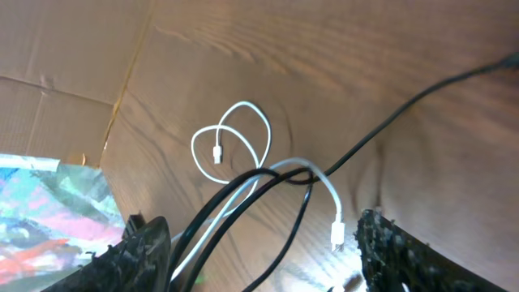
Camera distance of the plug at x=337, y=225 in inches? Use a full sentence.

The camera is separated from the plug at x=337, y=225 by 10.5 inches.

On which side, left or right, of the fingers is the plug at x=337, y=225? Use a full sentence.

The plug at x=337, y=225 is positioned to the gripper's right.

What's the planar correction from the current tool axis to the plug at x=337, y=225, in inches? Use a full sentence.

To line the gripper up with the plug at x=337, y=225 in its own frame, it should move 3.2 inches to the right and 4.5 inches down.

